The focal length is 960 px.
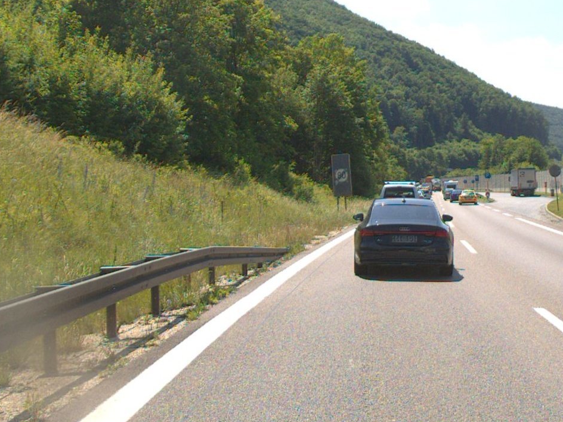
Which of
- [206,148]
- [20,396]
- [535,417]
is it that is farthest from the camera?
[206,148]

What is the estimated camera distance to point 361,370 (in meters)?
8.35

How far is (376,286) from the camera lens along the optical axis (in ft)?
52.4

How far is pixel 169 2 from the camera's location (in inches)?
2105

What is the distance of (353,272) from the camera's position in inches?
730

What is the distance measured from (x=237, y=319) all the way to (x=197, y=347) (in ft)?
6.93

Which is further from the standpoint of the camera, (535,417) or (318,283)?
(318,283)

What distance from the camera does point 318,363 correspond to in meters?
8.68

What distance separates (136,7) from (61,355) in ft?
149

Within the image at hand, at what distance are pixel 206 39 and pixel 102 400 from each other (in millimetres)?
46412

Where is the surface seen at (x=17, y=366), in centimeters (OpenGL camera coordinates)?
(-237, -133, -905)

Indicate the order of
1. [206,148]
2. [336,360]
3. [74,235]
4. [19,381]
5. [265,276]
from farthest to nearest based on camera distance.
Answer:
[206,148]
[74,235]
[265,276]
[336,360]
[19,381]

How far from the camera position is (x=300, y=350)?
9450mm

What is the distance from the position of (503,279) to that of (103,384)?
10.7 m

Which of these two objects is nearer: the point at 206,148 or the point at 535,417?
the point at 535,417

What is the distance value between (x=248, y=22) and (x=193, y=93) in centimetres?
1174

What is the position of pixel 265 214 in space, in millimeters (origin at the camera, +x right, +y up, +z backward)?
(-675, -158, -40602)

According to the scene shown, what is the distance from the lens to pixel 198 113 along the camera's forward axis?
52042mm

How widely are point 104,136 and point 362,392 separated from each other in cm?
3557

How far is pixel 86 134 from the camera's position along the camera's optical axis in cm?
4104

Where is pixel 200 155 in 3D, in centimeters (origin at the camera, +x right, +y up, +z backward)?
(-443, 293, -5359)

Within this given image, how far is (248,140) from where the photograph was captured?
5793 cm
